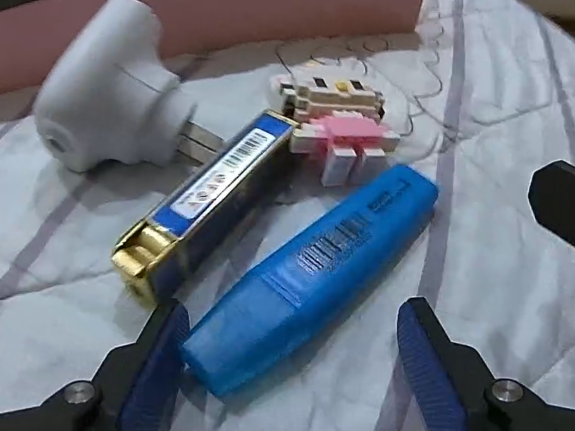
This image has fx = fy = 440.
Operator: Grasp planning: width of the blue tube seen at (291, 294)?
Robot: Around 1.0 inches
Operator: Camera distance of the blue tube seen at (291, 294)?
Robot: Around 4.3 inches
